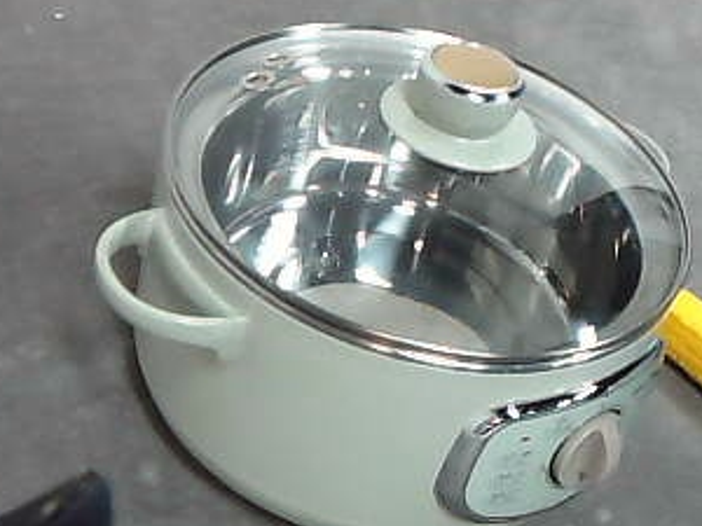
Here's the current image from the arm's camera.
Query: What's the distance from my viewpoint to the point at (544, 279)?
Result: Approximately 55.8 cm
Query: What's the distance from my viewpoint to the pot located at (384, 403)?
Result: Approximately 40.1 cm
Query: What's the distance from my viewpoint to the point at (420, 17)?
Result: Approximately 88.5 cm
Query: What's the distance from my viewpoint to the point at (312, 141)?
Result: Approximately 54.2 cm
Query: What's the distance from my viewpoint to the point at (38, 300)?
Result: Approximately 56.4 cm
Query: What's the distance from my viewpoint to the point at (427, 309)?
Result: Approximately 58.7 cm
